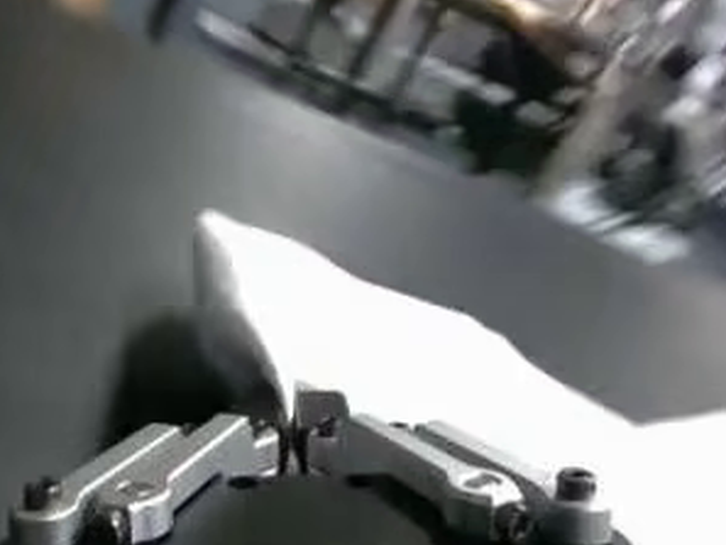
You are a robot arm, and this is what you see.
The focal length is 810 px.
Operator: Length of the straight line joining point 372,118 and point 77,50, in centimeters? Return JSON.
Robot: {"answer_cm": 317.9}
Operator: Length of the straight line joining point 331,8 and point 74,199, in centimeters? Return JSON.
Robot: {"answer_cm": 369.0}
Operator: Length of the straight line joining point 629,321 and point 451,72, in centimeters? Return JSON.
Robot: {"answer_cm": 372.9}
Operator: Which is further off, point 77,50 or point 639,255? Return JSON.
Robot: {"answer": "point 639,255"}
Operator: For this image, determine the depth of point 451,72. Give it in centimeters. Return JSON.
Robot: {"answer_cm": 409.1}
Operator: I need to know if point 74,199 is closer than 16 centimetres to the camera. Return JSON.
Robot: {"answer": false}
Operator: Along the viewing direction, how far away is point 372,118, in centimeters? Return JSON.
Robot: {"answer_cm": 357.2}
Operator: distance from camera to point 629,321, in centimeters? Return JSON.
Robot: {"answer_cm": 52.1}
